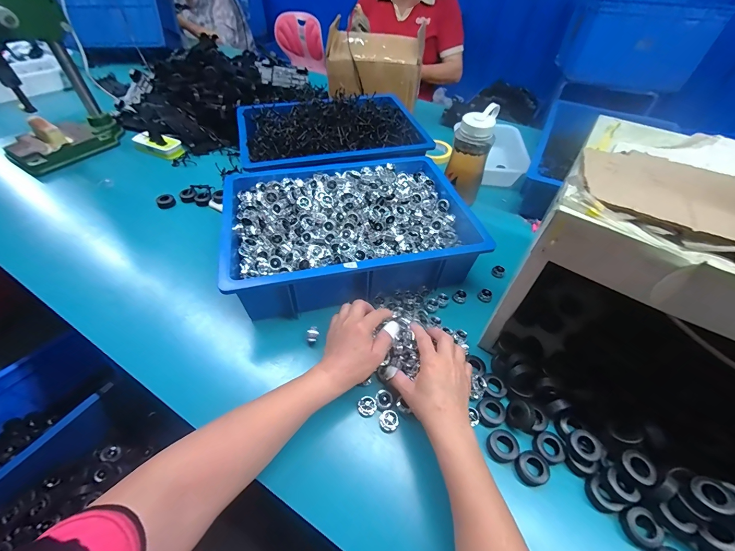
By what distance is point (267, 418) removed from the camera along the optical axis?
35.7 centimetres

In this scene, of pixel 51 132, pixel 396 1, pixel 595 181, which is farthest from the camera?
pixel 396 1

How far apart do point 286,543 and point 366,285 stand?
16.68 inches

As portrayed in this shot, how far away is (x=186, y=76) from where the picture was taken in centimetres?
118.2

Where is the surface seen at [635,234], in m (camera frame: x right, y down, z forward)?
(0.258, -0.040, 0.301)

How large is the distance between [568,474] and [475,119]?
0.67m

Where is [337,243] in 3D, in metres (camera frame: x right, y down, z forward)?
(-0.053, -0.055, 0.546)

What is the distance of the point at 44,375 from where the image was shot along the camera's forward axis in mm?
1061

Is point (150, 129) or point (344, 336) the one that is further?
point (150, 129)

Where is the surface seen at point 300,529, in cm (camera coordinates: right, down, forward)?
(-10.7, 40.6, 49.7)

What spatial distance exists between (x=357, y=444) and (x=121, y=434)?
22.25 inches

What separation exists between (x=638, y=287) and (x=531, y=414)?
0.21m

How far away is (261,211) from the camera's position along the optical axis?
1.966 ft

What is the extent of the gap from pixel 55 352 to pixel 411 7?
193.1 cm

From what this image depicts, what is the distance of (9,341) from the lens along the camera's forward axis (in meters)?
1.62

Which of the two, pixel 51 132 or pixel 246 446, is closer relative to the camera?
pixel 246 446

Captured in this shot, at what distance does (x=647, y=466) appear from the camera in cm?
37.9

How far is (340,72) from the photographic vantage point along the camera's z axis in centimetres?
98.8

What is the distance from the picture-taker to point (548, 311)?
0.54 metres

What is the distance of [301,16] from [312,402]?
236.2cm

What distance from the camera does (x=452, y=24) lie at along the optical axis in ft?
4.63

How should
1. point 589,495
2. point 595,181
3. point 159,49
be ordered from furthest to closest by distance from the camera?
point 159,49, point 589,495, point 595,181

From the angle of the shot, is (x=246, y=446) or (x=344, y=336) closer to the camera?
(x=246, y=446)
